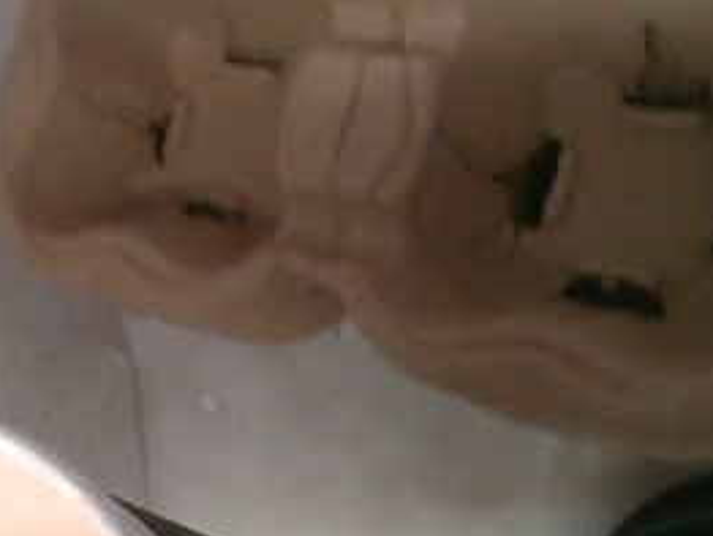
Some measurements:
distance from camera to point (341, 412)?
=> It's roughly 32.6 centimeters from the lens.
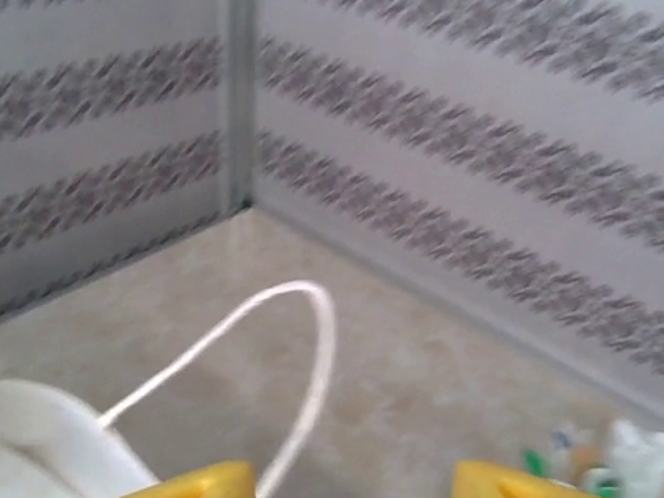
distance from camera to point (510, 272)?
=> It's roughly 71.6 centimeters from the lens.
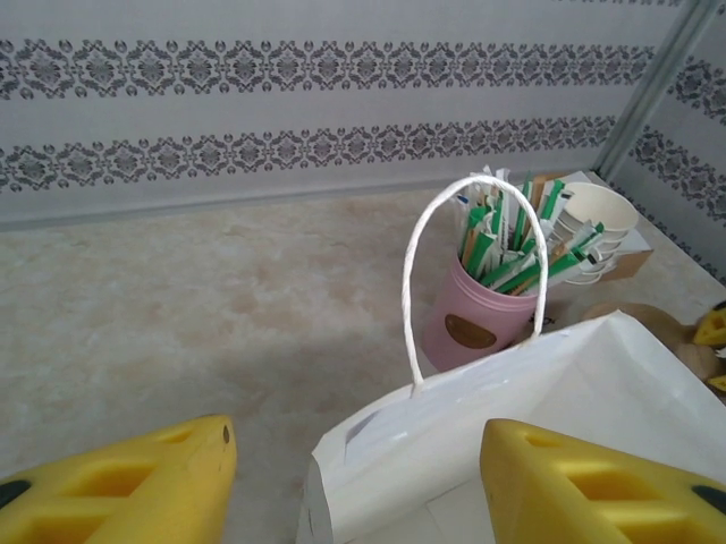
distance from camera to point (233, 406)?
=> It's roughly 48.3 centimeters from the lens.
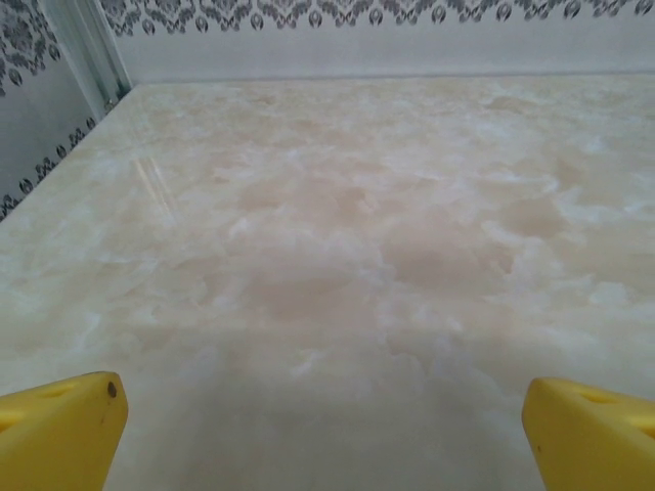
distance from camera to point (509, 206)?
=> It's roughly 24.8 centimeters from the lens.
